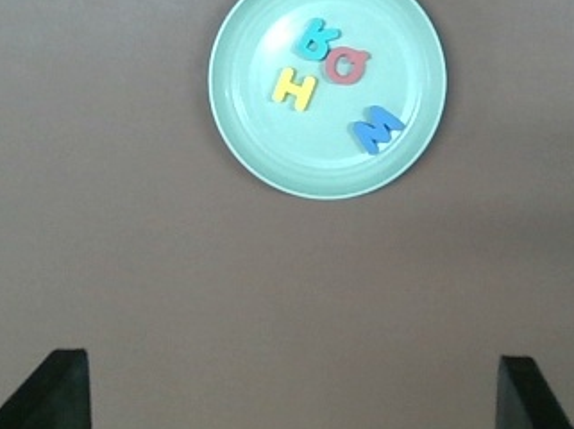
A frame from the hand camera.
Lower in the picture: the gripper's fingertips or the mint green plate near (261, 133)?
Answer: The gripper's fingertips.
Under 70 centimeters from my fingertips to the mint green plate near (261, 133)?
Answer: Yes.
